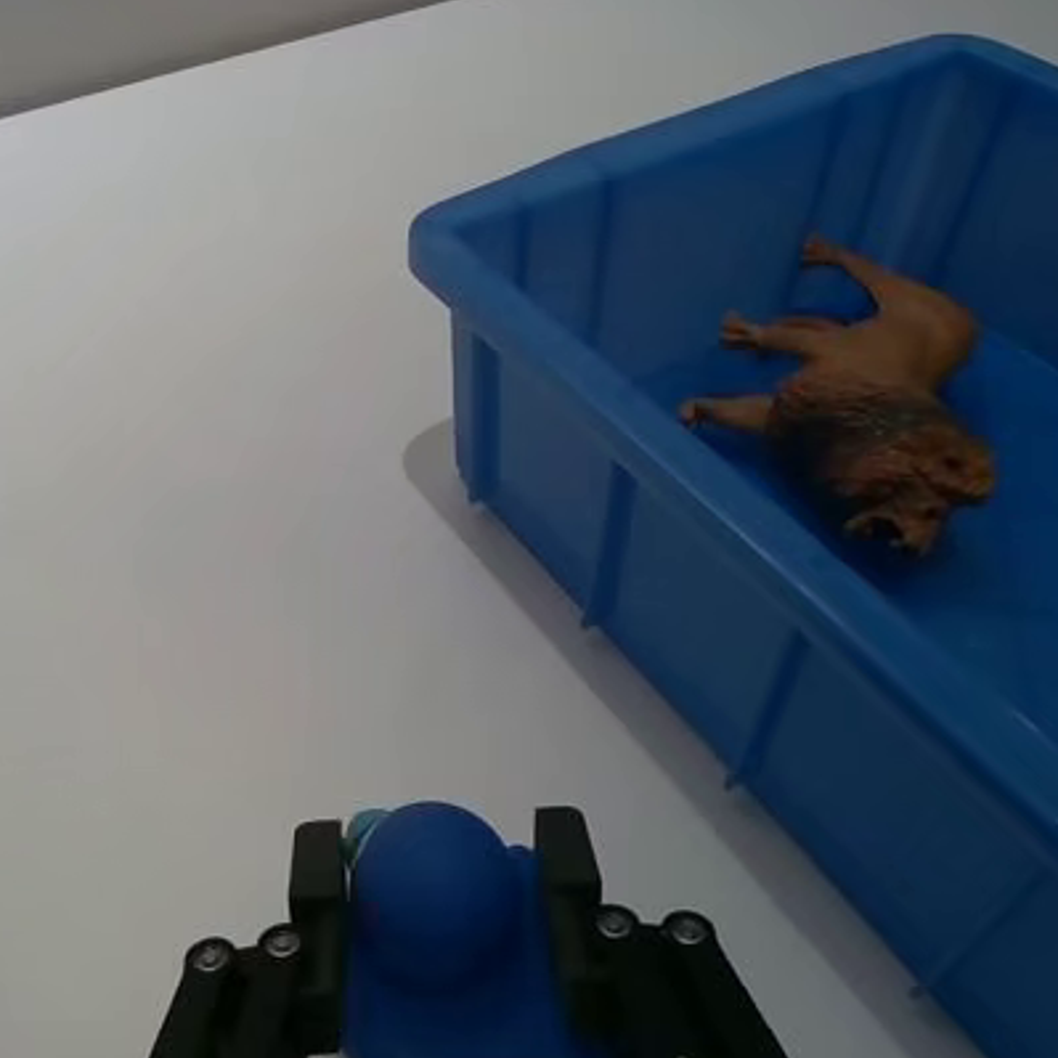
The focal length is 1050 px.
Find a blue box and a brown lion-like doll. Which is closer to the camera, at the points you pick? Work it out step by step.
Blue box: pixel (937, 717), depth ≈ 13.5 cm
Brown lion-like doll: pixel (860, 425), depth ≈ 22.7 cm
Comparison: 13.5 < 22.7
Closer to the camera: blue box
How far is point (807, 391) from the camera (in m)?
0.235
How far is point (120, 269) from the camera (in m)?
0.319
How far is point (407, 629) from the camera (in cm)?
22.6
